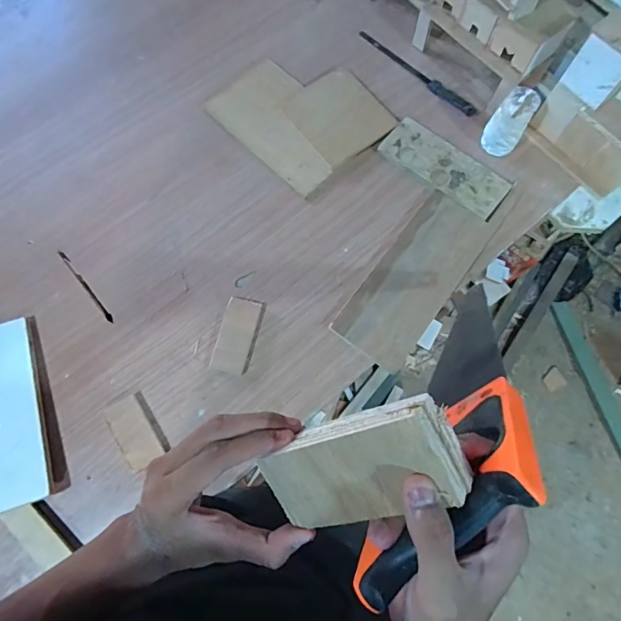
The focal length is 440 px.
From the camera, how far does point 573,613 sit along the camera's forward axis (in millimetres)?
1262

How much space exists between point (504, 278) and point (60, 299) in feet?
4.032

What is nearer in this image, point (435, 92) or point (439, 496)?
point (439, 496)

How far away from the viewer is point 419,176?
81.3 cm

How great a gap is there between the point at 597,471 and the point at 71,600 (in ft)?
5.057

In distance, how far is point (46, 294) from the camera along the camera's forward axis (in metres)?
0.764

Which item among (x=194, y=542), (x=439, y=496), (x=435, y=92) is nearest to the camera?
(x=439, y=496)

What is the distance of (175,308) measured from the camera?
2.473 feet

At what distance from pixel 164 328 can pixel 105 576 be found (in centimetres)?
48.6

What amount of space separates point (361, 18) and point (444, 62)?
19.9 cm

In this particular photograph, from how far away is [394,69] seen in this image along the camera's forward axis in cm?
88.9

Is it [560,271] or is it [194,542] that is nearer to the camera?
[194,542]

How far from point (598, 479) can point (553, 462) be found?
0.154 meters

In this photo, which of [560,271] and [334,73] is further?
[560,271]

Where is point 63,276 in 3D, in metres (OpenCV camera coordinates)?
(-0.433, -0.060, 0.774)

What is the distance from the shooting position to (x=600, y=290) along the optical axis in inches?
59.58

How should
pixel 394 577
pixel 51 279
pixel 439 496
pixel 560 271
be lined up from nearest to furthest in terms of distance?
pixel 439 496 < pixel 394 577 < pixel 51 279 < pixel 560 271

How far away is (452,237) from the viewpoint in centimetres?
77.7

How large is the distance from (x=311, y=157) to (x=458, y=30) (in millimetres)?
359

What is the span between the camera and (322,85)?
2.871 ft

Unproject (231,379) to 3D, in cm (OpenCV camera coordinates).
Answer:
(-12.8, 11.3, 71.8)

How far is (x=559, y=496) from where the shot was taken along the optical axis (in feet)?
4.394

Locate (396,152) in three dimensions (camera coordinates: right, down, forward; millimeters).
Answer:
(161, -296, 824)
